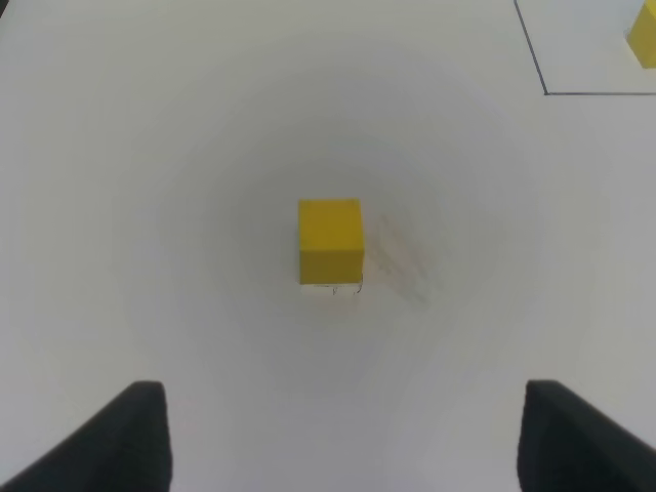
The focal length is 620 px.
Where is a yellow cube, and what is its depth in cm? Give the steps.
Pixel: (330, 239)
Endpoints: (331, 199), (332, 286)
Apparent size = √((332 − 331)² + (286 − 199)²) = 87 px
Physical size ≈ 5.6 cm
Distance from the camera = focal length × physical size / apparent size = 620 × 5.6 / 87 = 39.9 cm
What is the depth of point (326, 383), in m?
0.359
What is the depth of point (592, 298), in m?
0.399
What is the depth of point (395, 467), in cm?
33.3
